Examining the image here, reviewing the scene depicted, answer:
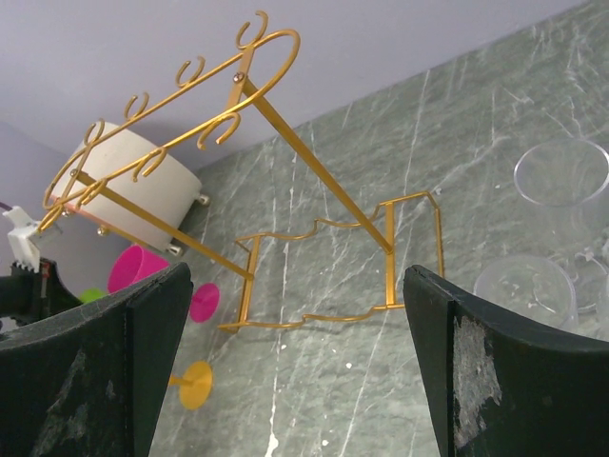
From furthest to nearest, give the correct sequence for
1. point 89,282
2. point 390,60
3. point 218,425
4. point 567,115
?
point 89,282, point 390,60, point 218,425, point 567,115

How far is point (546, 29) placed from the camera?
1.806ft

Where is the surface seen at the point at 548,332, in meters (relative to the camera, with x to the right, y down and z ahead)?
(0.053, 0.024, 0.083)

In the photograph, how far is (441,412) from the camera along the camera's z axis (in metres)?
0.110

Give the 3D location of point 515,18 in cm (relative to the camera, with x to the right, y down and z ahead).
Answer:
(31.1, -31.6, 56.5)

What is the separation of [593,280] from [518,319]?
374 millimetres

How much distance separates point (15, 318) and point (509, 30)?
2.766 feet

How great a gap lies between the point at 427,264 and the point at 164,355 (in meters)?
0.416

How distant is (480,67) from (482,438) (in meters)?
0.627

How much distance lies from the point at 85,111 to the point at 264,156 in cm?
38.4

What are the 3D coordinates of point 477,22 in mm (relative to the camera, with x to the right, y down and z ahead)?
(257, -315, 574)

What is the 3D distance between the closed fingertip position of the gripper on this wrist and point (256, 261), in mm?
524

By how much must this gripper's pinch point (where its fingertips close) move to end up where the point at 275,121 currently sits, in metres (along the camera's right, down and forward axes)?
(-0.026, -0.100, 0.149)

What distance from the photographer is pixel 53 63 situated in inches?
26.49

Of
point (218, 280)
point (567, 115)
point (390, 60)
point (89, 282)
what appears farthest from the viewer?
point (89, 282)

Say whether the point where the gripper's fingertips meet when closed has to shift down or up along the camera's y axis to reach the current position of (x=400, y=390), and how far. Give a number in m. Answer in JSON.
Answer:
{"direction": "down", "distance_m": 0.175}

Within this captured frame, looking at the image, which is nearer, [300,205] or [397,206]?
[397,206]

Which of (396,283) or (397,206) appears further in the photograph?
(397,206)

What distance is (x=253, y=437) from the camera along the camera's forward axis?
1.673 feet

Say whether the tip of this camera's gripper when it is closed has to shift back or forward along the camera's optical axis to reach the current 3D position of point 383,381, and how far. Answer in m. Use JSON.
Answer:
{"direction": "forward", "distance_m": 0.299}

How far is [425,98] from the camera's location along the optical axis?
0.620m

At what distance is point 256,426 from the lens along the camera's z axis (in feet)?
1.689

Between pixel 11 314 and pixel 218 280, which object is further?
pixel 218 280

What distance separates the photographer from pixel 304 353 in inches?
20.67

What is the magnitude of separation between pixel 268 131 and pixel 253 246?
26.8cm

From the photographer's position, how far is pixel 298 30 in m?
0.603

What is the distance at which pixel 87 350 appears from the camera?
0.077m
